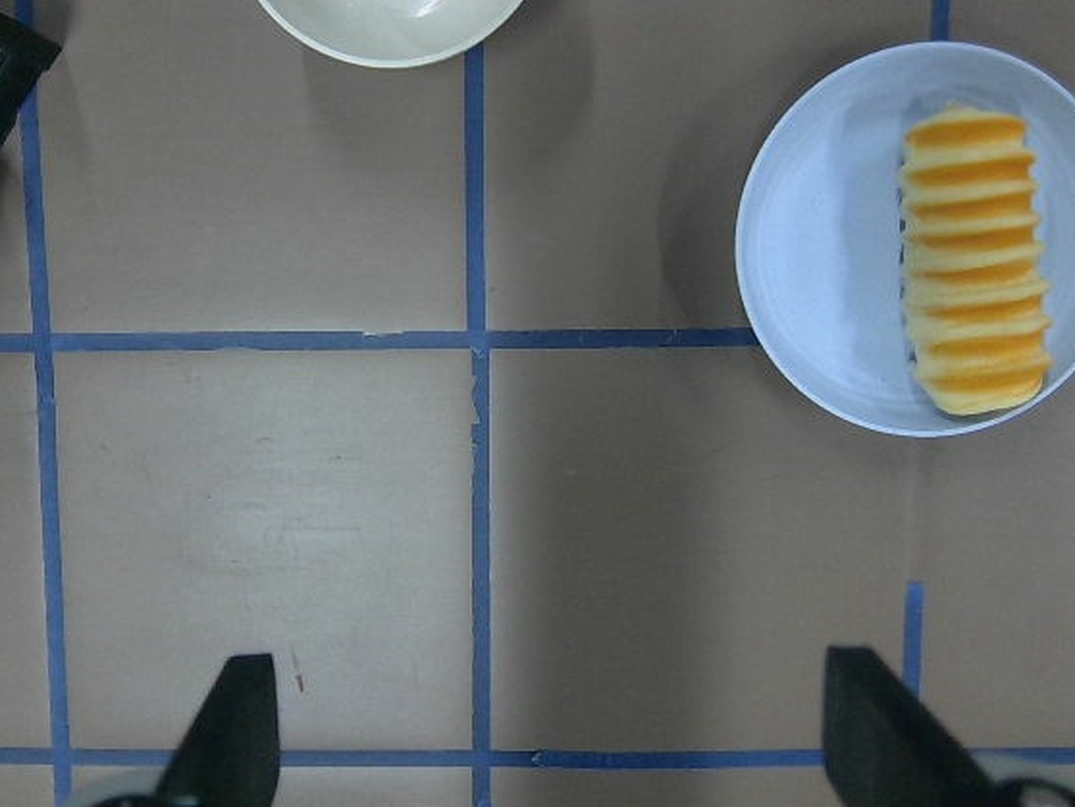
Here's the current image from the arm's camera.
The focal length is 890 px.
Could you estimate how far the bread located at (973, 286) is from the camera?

0.432 m

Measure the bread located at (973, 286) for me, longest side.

0.151 m

